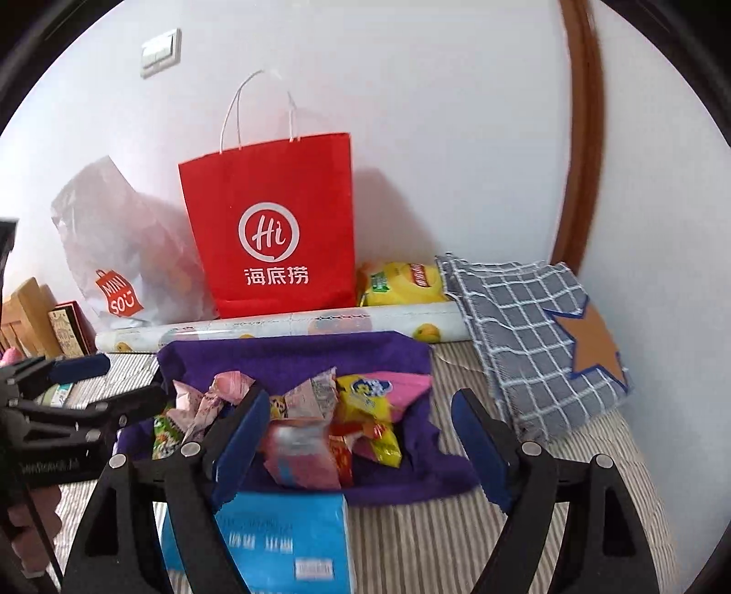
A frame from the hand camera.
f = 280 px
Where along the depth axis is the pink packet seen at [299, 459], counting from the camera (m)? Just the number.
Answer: 0.207
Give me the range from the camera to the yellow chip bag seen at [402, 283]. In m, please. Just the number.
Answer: 0.440
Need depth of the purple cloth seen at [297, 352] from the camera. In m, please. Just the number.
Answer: 0.361
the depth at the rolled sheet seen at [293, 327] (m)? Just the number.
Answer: 0.366
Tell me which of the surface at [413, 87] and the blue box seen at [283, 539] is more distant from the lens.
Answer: surface at [413, 87]
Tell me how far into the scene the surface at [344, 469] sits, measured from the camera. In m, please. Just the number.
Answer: 0.228
